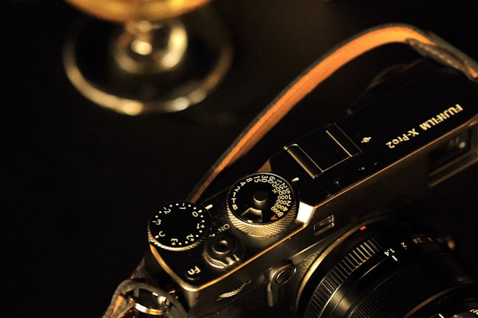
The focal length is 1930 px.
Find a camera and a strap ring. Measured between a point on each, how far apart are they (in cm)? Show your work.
Camera: pixel (339, 252), depth ≈ 64.2 cm
Strap ring: pixel (151, 299), depth ≈ 61.6 cm
Difference across the image ≈ 6.1 cm
Depth difference = 64.2 - 61.6 = 2.6 cm
Straight-line distance = sqrt(difference across the image^2 + depth difference^2) = sqrt(6.1^2 + 2.6^2) = 6.6 cm
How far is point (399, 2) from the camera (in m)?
0.77
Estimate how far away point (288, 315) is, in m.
0.66
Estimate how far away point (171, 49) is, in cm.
74.5
